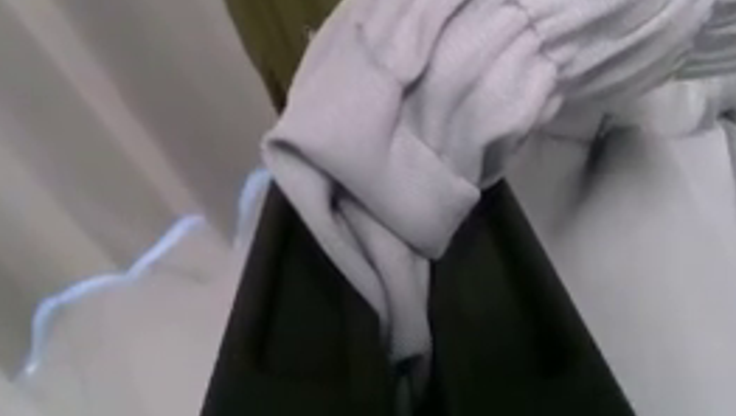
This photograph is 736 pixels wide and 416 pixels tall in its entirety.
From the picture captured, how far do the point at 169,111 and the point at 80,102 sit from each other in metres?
0.14

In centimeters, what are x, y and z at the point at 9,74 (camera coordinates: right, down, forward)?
(-50.0, -18.5, 122.4)

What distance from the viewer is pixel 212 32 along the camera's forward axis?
1345mm

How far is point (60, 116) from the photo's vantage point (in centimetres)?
131.7

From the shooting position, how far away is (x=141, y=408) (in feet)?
4.67

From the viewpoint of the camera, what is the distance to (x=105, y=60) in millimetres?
1274

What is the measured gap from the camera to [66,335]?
5.084 ft

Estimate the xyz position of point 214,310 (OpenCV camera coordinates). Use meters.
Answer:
(-0.251, 0.166, 1.489)

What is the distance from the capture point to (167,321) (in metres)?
1.51

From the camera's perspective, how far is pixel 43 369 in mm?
1518

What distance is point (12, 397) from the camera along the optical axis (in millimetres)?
1499

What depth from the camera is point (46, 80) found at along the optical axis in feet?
4.13

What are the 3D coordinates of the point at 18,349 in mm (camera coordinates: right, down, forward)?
(-590, 240, 1516)
